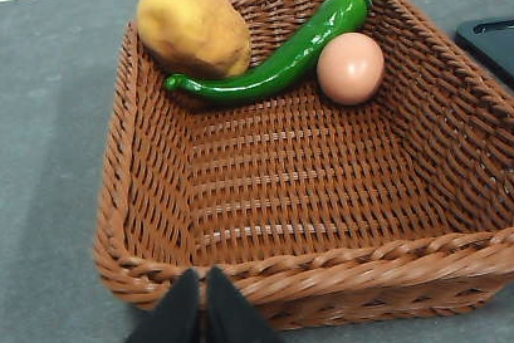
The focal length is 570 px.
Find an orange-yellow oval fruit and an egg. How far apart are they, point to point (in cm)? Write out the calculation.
Orange-yellow oval fruit: pixel (191, 28), depth ≈ 35.6 cm
Egg: pixel (351, 59), depth ≈ 36.3 cm
Offset across the image ≈ 10.3 cm
Depth offset = 36.3 - 35.6 = 0.7 cm
Distance = √(offset across the image² + depth offset²) = √(10.3² + 0.7²) = 10.3 cm
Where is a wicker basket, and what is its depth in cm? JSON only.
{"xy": [410, 202], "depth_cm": 29.9}
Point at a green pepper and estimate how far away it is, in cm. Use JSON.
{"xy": [342, 14], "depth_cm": 39.5}
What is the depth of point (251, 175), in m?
0.334
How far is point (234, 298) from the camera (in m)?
0.105
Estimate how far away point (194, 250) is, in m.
0.287
